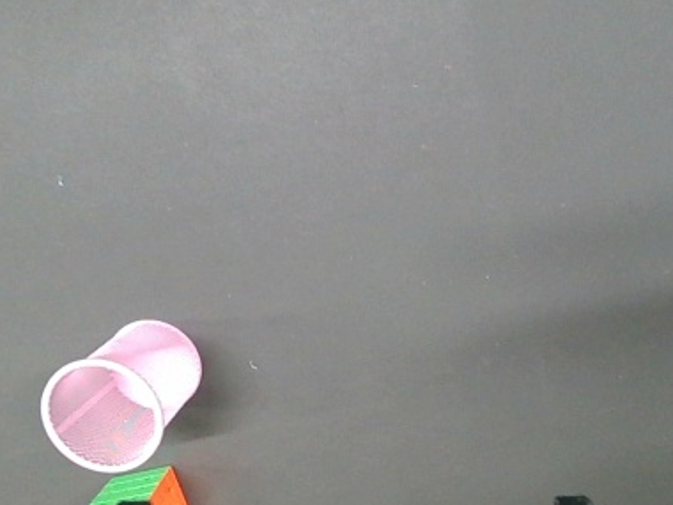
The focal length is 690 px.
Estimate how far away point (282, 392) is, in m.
0.583
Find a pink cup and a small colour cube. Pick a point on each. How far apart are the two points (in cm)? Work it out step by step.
Pink cup: pixel (108, 404), depth ≈ 55.4 cm
Small colour cube: pixel (156, 488), depth ≈ 57.8 cm
Difference across the image ≈ 8.0 cm
Depth difference = 57.8 - 55.4 = 2.4 cm
Total distance = sqrt(difference across the image^2 + depth difference^2) = sqrt(8.0^2 + 2.4^2) = 8.4 cm
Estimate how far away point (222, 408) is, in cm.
59.1
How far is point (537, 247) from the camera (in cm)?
53.3
